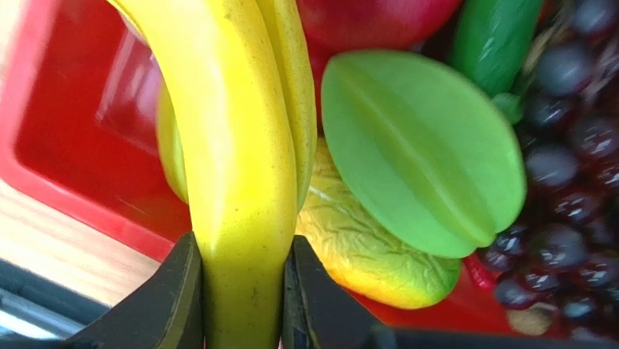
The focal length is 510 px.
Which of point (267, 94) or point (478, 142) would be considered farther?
point (478, 142)

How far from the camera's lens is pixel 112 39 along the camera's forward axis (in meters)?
0.264

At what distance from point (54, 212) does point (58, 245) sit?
0.076 feet

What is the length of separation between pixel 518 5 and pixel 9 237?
314mm

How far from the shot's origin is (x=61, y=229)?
1.018 feet

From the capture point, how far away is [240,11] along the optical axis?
0.340 feet

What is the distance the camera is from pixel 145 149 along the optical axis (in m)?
0.290

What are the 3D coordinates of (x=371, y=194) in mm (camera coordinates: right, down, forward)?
(25, 8, 217)

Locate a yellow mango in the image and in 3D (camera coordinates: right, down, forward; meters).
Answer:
[365,247], at (0.024, 0.032, 0.231)

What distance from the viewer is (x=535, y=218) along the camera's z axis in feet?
0.742

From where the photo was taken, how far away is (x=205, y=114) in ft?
0.351

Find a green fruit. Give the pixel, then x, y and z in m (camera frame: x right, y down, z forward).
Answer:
(421, 146), at (0.043, -0.011, 0.206)

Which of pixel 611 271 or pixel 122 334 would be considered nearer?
pixel 122 334

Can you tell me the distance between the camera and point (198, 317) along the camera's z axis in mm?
121

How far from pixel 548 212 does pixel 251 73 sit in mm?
165

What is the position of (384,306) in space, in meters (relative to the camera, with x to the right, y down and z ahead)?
(0.036, 0.065, 0.255)

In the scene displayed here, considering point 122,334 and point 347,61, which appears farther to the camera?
point 347,61

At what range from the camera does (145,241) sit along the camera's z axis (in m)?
0.226

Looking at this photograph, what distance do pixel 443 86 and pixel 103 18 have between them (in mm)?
163
